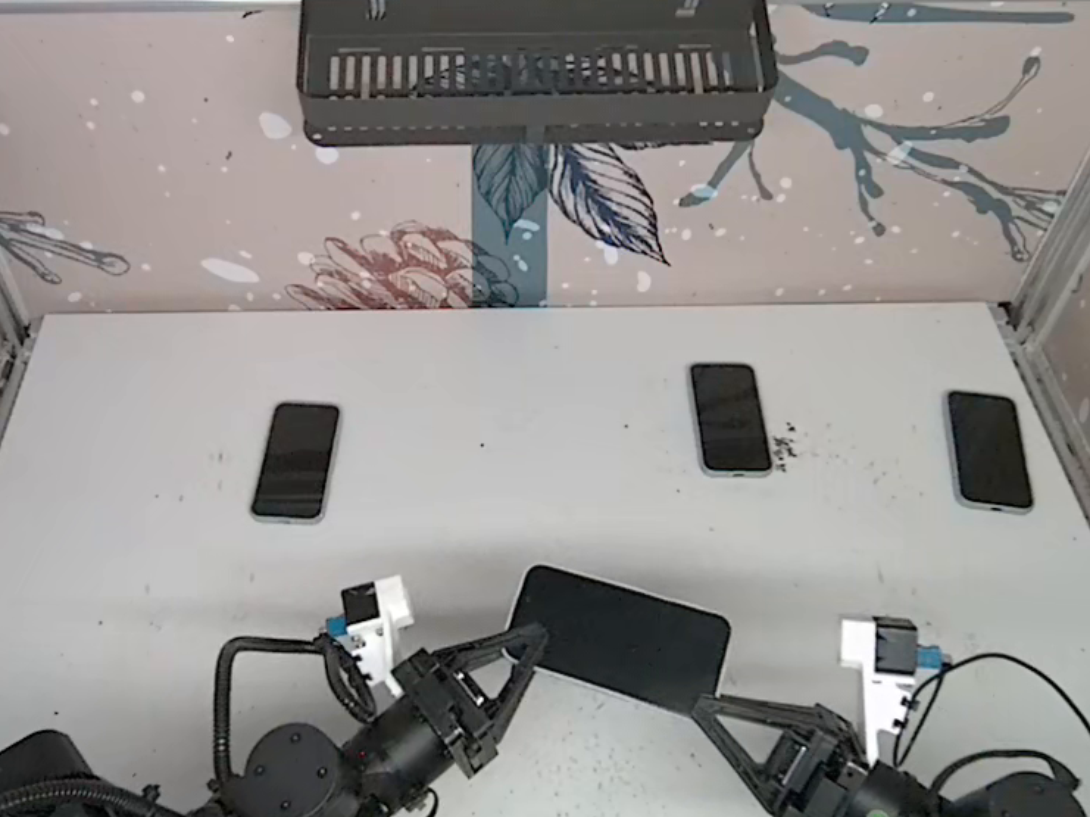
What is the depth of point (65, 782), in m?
0.52
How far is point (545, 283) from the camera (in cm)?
127.2
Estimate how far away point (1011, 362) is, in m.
1.22
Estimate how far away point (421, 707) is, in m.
0.68
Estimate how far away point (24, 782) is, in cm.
49.4
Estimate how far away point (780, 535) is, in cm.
107.2
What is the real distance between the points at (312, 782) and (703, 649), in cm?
27.6
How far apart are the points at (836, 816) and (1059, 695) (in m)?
0.15
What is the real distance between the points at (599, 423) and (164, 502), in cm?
46.1
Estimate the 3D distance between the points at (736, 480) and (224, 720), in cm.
62.9
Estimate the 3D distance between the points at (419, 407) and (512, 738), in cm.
38.8
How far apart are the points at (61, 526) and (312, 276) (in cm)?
40.2
